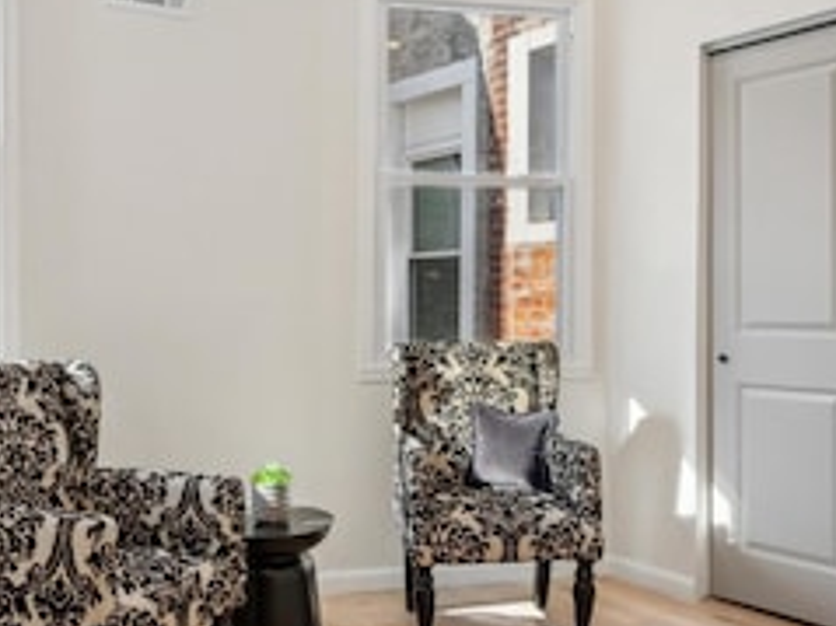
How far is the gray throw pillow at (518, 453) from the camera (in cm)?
330.1
